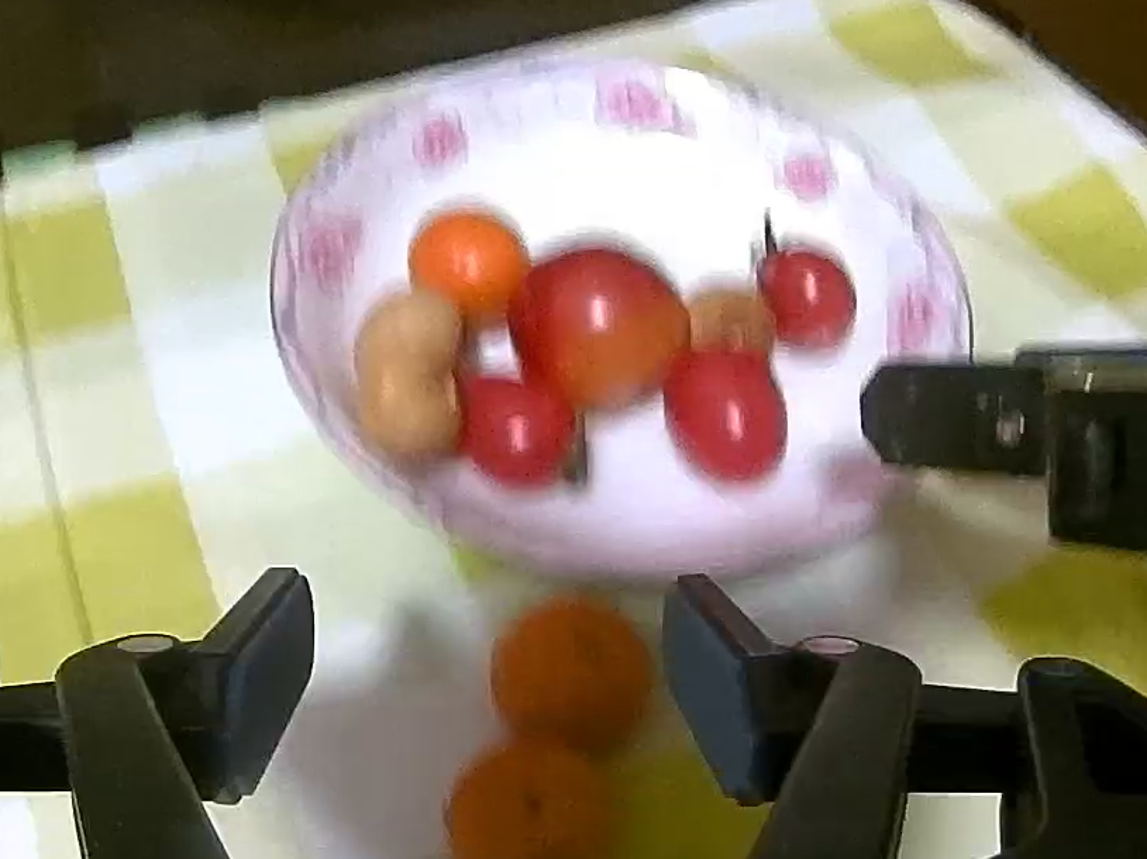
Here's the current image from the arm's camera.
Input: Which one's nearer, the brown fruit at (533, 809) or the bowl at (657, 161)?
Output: brown fruit
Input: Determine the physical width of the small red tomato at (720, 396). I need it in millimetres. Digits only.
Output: 29
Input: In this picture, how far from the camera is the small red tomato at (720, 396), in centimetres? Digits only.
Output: 24.5
